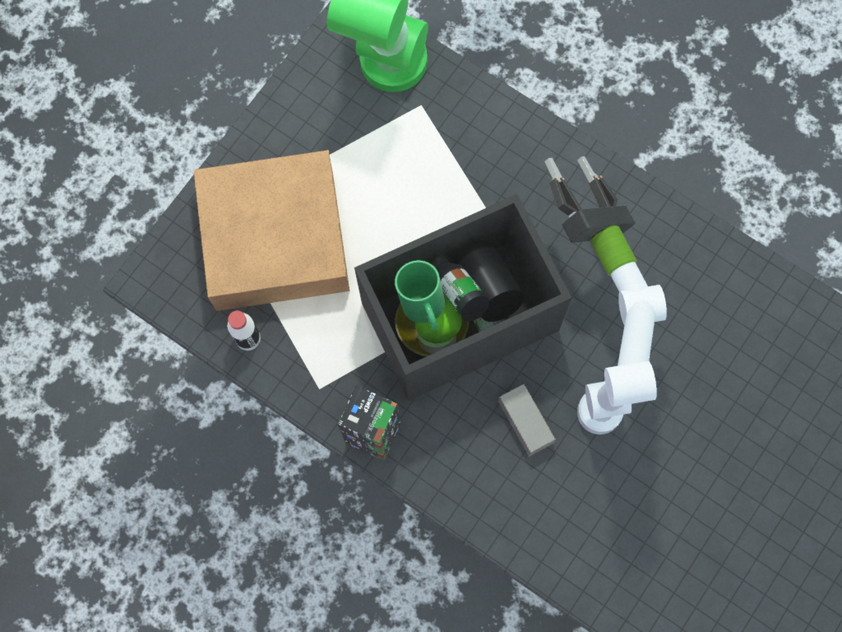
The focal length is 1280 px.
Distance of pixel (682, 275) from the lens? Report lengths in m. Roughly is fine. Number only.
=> 2.3
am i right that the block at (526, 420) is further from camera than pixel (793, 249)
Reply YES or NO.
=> NO
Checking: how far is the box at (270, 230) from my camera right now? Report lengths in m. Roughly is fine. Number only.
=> 2.3
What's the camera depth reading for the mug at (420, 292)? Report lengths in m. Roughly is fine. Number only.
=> 2.2
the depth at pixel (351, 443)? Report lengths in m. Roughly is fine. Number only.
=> 2.2
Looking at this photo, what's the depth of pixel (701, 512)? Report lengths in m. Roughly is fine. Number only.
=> 2.2
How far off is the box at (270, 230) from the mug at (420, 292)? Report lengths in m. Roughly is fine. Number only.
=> 0.3
